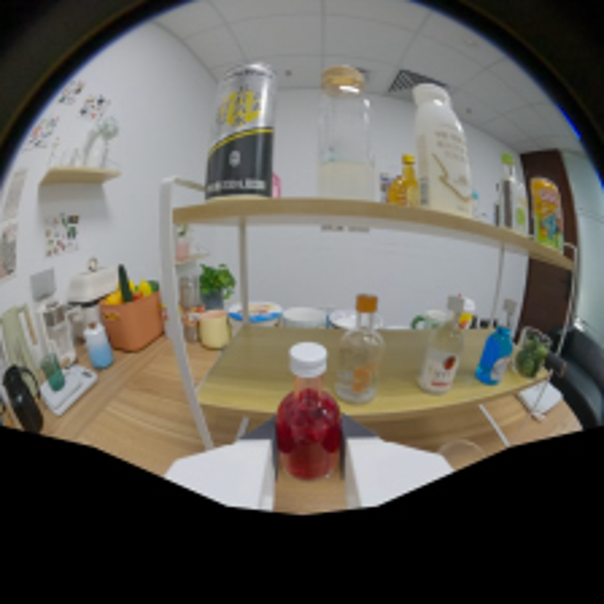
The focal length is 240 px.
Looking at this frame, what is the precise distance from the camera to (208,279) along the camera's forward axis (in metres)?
1.320

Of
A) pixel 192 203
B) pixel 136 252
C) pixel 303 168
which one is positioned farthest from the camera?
pixel 303 168

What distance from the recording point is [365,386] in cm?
18.9

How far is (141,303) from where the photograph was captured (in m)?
0.540

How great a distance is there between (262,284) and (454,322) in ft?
6.307

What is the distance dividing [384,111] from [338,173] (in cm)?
231.4

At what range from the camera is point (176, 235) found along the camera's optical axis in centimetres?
123.7

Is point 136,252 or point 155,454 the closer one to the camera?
point 155,454

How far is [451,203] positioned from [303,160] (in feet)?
6.395

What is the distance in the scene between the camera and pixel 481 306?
2001 mm

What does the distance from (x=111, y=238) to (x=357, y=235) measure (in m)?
1.754

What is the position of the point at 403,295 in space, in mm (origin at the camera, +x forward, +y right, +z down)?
(2013, 919, -76)

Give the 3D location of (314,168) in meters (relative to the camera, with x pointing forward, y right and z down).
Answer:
(1.745, 0.100, -1.135)

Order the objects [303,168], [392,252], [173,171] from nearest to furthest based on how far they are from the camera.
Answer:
[173,171] → [303,168] → [392,252]

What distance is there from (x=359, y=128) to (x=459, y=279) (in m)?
2.347

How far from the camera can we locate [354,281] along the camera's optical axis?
1.998m

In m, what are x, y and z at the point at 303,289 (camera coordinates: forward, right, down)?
(2.039, 0.010, -0.119)

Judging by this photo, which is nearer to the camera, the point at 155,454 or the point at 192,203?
the point at 155,454

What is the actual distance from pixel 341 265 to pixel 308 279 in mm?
300

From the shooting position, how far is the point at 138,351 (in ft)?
1.818

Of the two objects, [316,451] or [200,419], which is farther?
[200,419]

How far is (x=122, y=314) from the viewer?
495mm

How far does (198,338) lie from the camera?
64.6 centimetres
